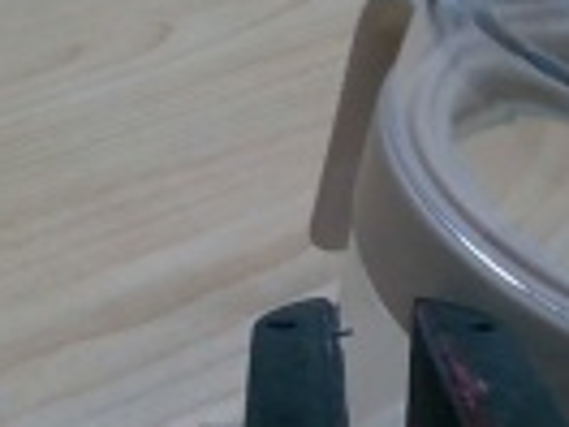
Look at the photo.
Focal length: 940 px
How far from the camera would you say the spot at x=187, y=191 is? Roughly is fine. Answer: 25 centimetres from the camera.
I'd like the distance from the camera to the spot at x=265, y=308. Roughly is fine. Answer: Depth: 22 centimetres.
Depth-wise, the spot at x=131, y=6 or the spot at x=6, y=273: which comes first? Answer: The spot at x=6, y=273, I think.
Along the viewing direction, how far away is the spot at x=183, y=53? Roughly is fine. Answer: That's 30 centimetres.
does the camera sit more than 13 centimetres from the spot at x=282, y=75 Answer: yes
